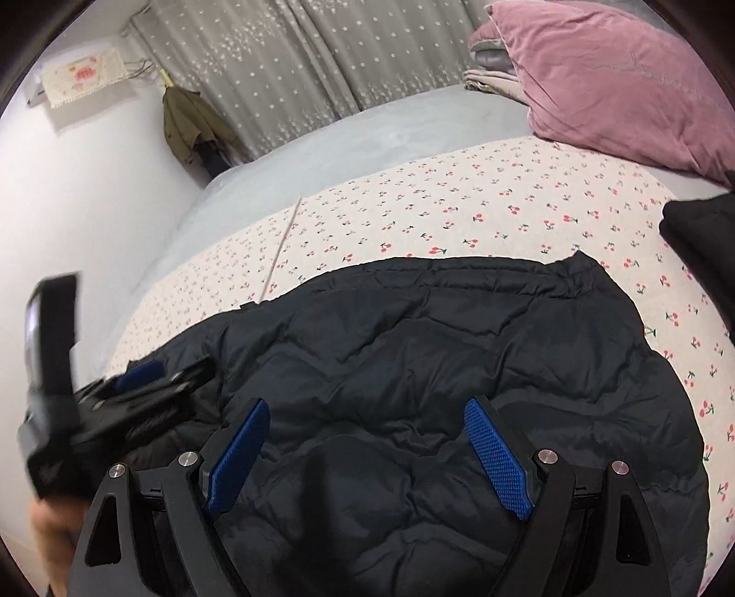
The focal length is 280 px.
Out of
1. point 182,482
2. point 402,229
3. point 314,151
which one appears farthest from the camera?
point 314,151

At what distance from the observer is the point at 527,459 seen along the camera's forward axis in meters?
0.064

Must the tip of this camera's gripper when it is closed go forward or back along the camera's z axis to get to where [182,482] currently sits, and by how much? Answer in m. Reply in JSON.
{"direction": "back", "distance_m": 0.077}

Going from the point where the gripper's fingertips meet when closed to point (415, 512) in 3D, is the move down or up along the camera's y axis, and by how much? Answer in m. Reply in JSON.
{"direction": "down", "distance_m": 0.057}

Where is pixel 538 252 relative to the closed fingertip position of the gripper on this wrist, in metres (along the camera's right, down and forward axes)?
(0.160, -0.098, 0.095)

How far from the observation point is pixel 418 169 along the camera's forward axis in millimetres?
418

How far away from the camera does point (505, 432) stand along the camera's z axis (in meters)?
0.079

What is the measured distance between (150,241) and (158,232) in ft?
0.323

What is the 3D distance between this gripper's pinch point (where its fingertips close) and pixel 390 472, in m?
0.045

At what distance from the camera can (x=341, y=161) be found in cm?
60.2

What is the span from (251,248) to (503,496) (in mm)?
512

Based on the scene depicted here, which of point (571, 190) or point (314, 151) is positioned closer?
point (571, 190)

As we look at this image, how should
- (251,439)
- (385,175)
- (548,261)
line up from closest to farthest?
1. (251,439)
2. (548,261)
3. (385,175)

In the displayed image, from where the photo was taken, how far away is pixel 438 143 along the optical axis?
0.470 metres

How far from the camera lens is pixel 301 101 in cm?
180.9

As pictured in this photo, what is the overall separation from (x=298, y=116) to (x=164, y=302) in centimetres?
218.0

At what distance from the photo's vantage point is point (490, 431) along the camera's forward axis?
8.3 cm

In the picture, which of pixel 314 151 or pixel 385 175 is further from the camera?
pixel 314 151

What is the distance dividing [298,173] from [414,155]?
36.0cm

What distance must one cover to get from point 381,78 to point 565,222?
7.707 feet

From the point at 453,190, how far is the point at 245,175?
1011 mm

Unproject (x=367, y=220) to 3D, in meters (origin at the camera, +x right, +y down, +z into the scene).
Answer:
(0.001, -0.131, 0.364)

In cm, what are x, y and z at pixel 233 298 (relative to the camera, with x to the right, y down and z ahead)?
(-19.4, -2.8, 37.9)

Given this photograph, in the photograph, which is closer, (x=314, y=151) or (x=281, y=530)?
(x=281, y=530)

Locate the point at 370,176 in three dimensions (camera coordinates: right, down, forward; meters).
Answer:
(0.008, -0.258, 0.468)

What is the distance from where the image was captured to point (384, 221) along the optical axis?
0.346 metres

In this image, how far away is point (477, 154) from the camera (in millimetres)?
388
